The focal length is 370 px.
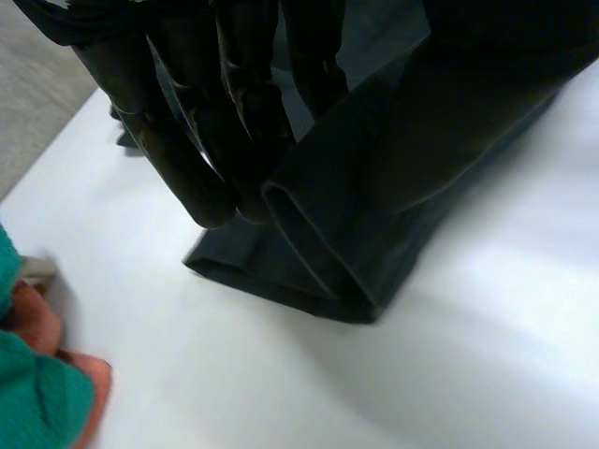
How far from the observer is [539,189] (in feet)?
0.658

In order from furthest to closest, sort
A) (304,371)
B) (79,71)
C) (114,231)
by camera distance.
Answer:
(79,71), (114,231), (304,371)

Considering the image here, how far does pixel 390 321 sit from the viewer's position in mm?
206

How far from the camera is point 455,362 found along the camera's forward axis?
0.181 meters

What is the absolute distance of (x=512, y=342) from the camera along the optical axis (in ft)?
0.567

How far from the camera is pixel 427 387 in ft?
0.596

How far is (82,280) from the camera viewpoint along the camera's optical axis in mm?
366

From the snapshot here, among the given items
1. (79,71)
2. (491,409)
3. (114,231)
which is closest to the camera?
(491,409)

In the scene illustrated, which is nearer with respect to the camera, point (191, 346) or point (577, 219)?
point (577, 219)

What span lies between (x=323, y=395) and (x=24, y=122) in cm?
66.1

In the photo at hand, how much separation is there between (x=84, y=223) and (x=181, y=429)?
296 mm

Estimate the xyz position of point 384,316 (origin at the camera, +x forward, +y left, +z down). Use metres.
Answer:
(0.207, -0.047, 0.050)

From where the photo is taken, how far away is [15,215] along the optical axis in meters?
0.539

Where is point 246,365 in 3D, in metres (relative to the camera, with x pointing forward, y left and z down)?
(0.233, 0.034, 0.088)

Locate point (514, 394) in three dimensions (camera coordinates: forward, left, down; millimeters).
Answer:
(163, -96, 75)

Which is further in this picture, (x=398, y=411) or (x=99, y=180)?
(x=99, y=180)

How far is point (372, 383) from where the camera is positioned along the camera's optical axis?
7.64 inches

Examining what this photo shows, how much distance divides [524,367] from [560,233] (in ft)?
0.233

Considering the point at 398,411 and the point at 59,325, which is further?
the point at 59,325

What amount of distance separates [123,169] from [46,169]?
0.749ft

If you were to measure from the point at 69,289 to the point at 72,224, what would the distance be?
0.107 metres

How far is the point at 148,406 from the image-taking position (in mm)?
251

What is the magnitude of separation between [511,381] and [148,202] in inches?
13.79
